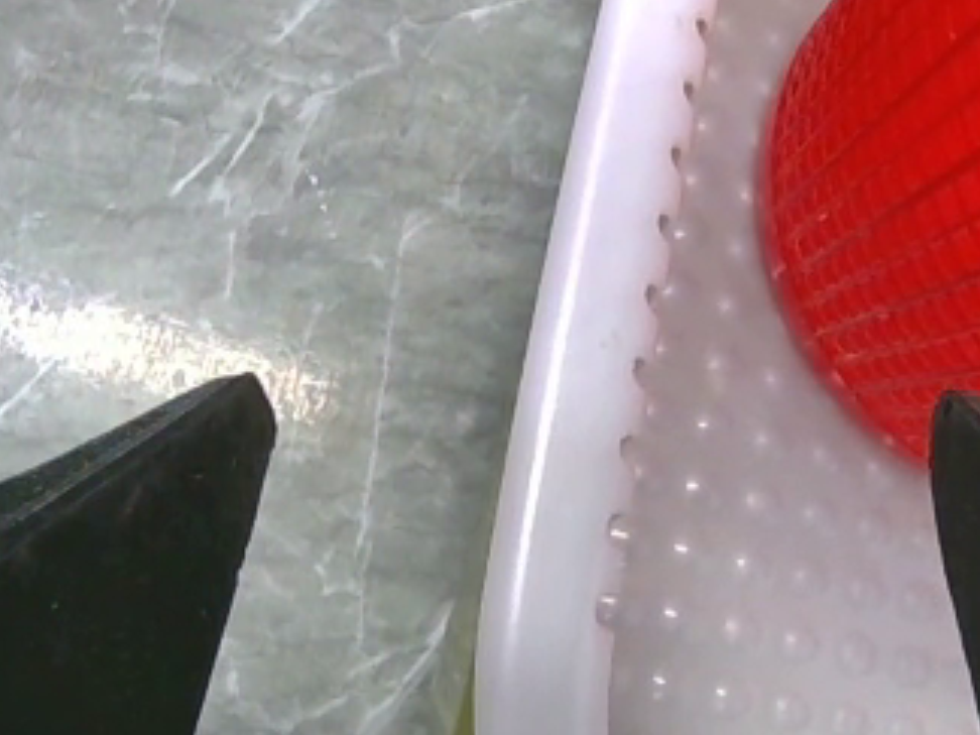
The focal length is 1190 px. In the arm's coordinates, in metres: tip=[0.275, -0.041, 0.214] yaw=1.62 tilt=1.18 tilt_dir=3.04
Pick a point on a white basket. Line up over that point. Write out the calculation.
White basket: pixel (585, 325)
Going straight down, the gripper lands at: (544, 435)
Gap right in the image ≈ 0.006 m
Gap up in the image ≈ 0.017 m
Image right, in the arm's axes = (cos(yaw), sin(yaw)) = (cos(1.62), sin(1.62)) = (-0.049, 0.999)
Image up, in the arm's axes = (-sin(yaw), cos(yaw)) = (-0.999, -0.049)
Move = gap right · image right + gap up · image up = 0.006 · (-0.049, 0.999) + 0.017 · (-0.999, -0.049) = (-0.017, 0.005) m
New position = tip + move = (0.275, -0.041) + (-0.017, 0.005) = (0.258, -0.036) m
Distance to move = √((-0.017)² + 0.005²) = 0.018 m
Already lined up (within 0.02 m)? 0.018 < 0.02, so yes
